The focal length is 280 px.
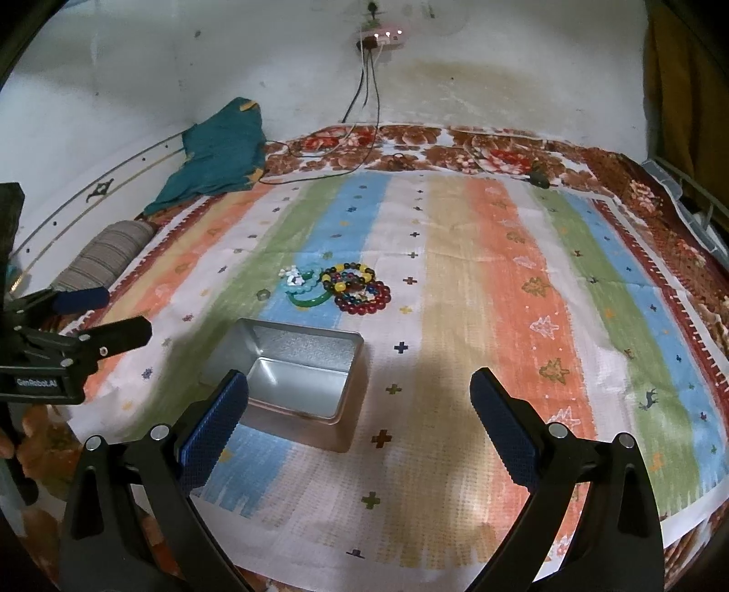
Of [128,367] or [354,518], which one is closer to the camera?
[354,518]

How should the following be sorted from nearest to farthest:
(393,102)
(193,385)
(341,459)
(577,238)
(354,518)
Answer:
(354,518) < (341,459) < (193,385) < (577,238) < (393,102)

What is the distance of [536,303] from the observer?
337 millimetres

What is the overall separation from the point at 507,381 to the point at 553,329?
0.11 meters

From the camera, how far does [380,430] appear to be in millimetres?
238

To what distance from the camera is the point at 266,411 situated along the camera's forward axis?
0.20 metres

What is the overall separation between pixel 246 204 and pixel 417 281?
0.55 meters

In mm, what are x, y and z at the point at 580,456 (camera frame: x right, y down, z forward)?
(59, 43, 50)

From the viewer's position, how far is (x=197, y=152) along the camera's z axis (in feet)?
2.86

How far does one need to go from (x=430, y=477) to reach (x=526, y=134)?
1.11 m

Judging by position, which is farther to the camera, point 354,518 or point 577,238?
point 577,238

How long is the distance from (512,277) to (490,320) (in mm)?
102

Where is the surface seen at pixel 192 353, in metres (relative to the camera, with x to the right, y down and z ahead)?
(-0.231, 0.075, 0.323)

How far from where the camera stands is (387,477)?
201mm

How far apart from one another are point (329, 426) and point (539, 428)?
15.8cm

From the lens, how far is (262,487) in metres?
0.19

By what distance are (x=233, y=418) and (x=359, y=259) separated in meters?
0.38

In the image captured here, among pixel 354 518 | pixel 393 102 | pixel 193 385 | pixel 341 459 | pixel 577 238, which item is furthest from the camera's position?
pixel 393 102

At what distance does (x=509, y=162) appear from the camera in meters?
0.72

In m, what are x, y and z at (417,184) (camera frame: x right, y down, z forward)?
(0.135, -0.289, 0.664)

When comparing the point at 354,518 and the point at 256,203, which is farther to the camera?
the point at 256,203

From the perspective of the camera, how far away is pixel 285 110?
0.94 m

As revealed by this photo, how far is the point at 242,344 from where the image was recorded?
288 millimetres
